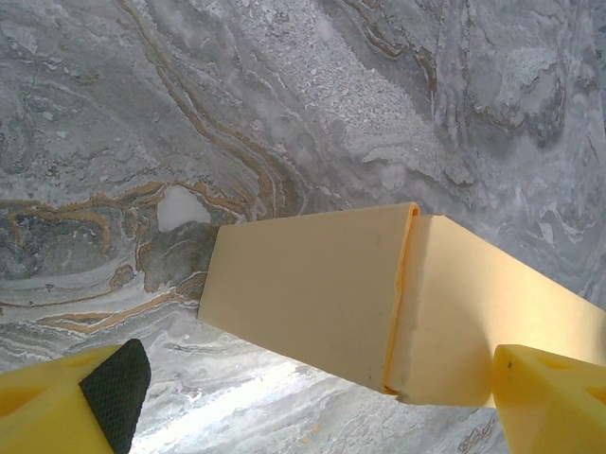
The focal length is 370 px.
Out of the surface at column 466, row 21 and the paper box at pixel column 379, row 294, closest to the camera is the paper box at pixel column 379, row 294.
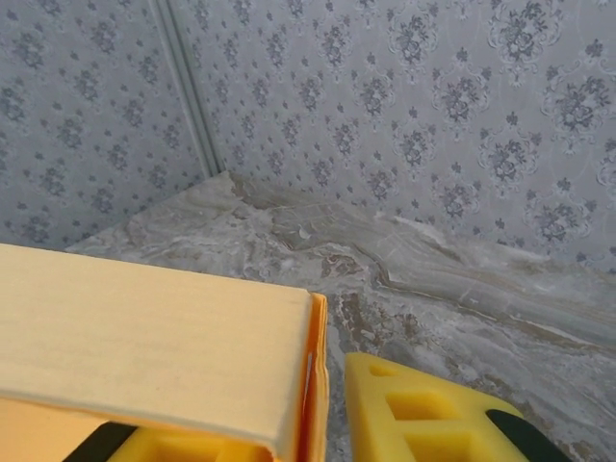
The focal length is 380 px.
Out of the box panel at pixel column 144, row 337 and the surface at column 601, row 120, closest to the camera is the box panel at pixel column 144, row 337.
